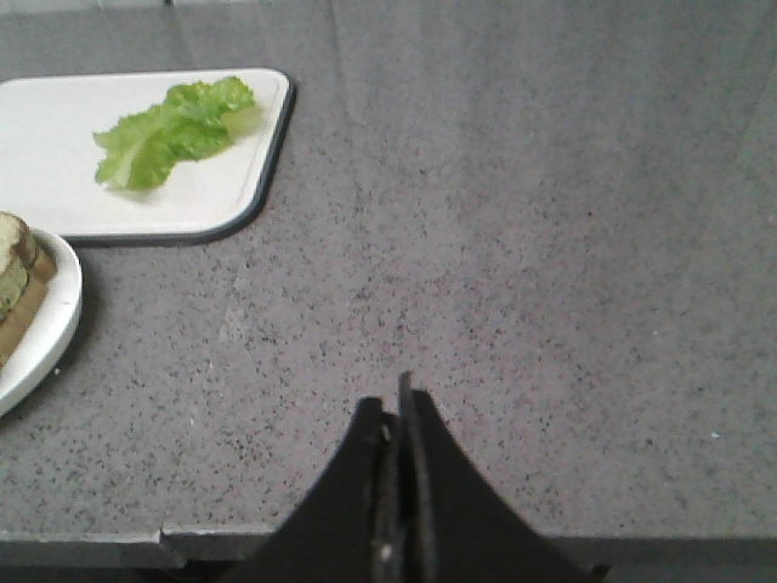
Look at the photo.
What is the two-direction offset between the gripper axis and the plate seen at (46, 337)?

Left 8.0 in, down 3.4 in

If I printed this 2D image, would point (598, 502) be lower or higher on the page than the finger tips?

Lower

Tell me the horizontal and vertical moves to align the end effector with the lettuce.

Left 6.0 in, up 0.9 in

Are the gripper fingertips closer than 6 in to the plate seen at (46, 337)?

No

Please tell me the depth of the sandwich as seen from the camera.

Roughly 14.7 in

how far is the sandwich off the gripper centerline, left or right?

Left 8.9 in

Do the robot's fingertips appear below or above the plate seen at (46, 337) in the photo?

Below

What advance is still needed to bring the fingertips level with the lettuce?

Roughly 15.4 in

